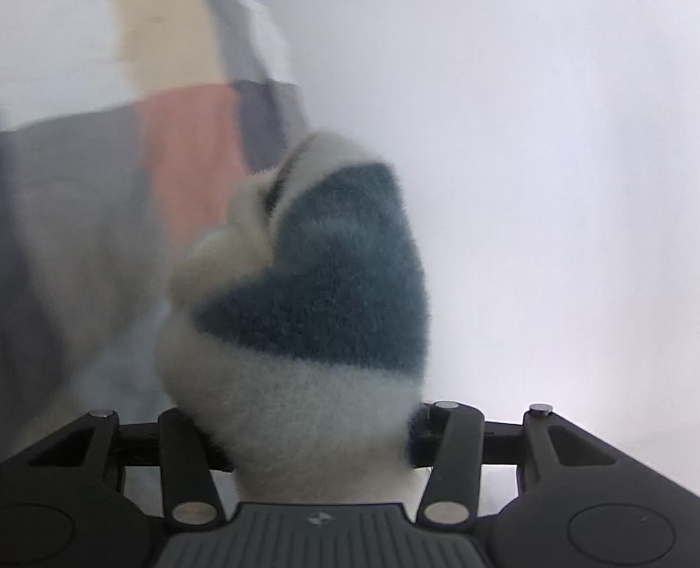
(1) In this picture, how far from the camera is the patchwork bed cover at (38,214) in mm? A rough figure will do.
Solution: 190 mm
(2) In this picture, how far from the camera is point (43,276) in mm? A rough figure will do.
Solution: 193 mm
(3) In this picture, how far from the camera is point (204,3) in mm? A rough figure will do.
Solution: 389 mm
(4) In this picture, how far from the camera is point (612,319) in mm? A rough figure will do.
Solution: 1363 mm
(5) In this picture, how far from the camera is point (256,1) in mm? A rough figure will do.
Solution: 563 mm
(6) In this picture, how far from the camera is point (188,439) in mm? A rough figure will do.
Solution: 87 mm
(7) So how far away from us is point (221,361) in this picture in mm? A rough figure will do.
Solution: 95 mm
(8) What distance separates point (588,294) from the camera in mm? A rough figure will do.
Solution: 1345 mm
